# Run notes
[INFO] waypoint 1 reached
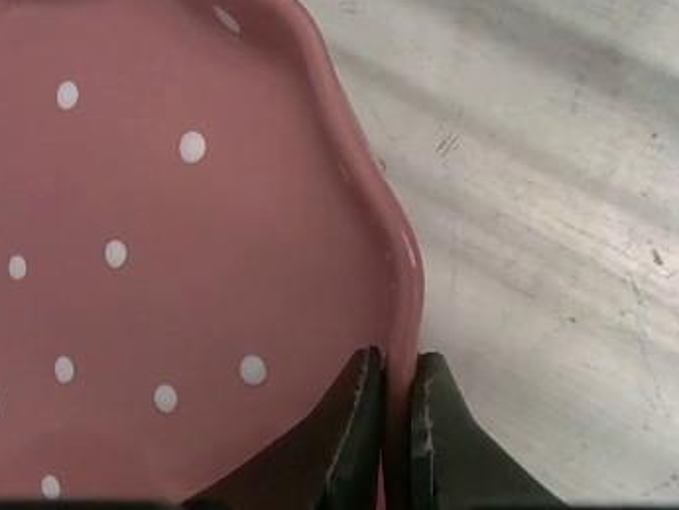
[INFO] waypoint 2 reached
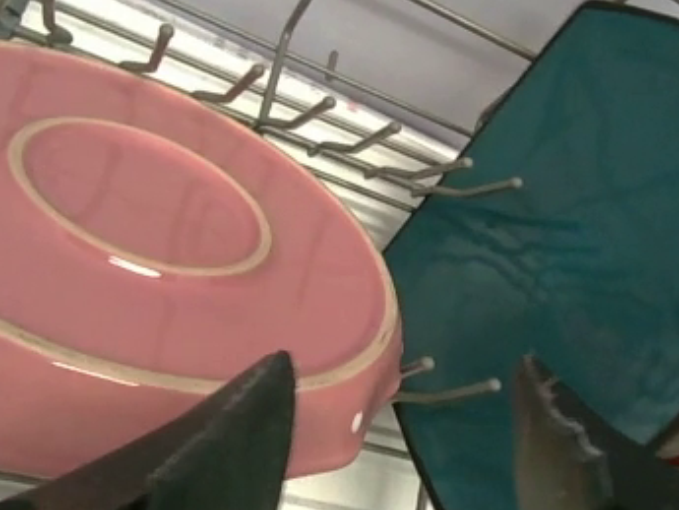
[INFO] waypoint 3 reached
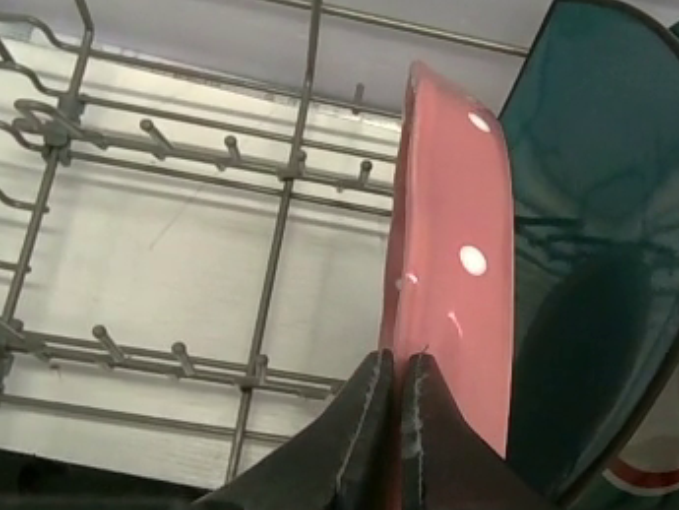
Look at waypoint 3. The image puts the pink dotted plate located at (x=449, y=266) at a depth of 15.9 centimeters.
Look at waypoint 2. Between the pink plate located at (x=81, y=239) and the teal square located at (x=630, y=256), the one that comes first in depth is the pink plate.
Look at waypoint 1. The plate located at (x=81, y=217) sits 19.4 centimeters from the camera.
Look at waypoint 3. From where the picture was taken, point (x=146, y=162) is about 40.8 centimeters away.
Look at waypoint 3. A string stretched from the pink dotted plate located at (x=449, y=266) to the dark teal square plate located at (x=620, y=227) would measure 9.8 centimeters.
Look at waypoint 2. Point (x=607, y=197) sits 27.0 centimeters from the camera.
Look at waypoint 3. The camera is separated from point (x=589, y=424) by 22.5 centimeters.
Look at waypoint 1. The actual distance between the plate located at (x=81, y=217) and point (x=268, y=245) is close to 5.3 centimeters.
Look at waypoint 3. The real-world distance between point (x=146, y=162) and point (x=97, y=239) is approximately 4.7 centimeters.
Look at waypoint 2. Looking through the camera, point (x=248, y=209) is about 26.5 centimeters away.
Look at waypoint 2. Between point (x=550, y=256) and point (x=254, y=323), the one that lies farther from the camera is point (x=550, y=256).
